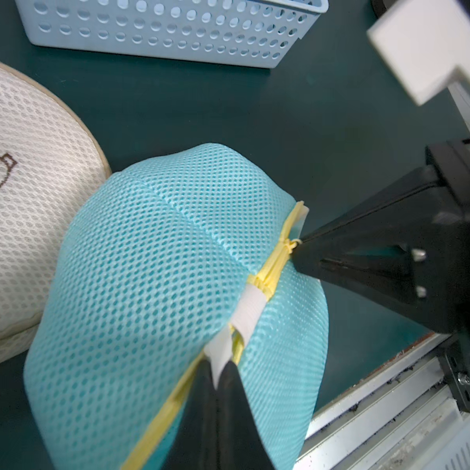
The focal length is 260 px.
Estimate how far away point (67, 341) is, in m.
0.101
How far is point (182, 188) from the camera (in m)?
0.131
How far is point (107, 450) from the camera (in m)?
0.088
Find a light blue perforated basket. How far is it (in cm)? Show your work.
Pixel: (220, 31)
Opposite edges: (26, 34), (305, 34)
Apparent size = 305 - 26 = 279 px
Physical size ≈ 26.4 cm
Distance from the camera = focal length · physical size / apparent size = 260 · 26.4 / 279 = 24.6 cm
